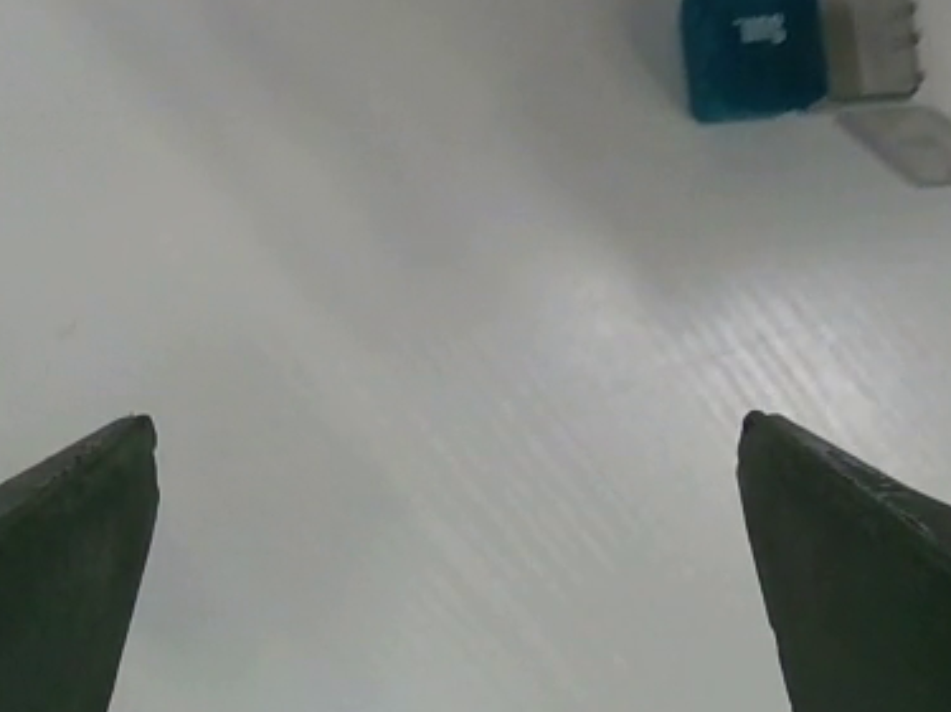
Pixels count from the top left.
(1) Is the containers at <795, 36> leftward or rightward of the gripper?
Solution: For the containers at <795, 36>, it's right.
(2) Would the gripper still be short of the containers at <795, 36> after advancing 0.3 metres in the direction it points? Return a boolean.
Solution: False
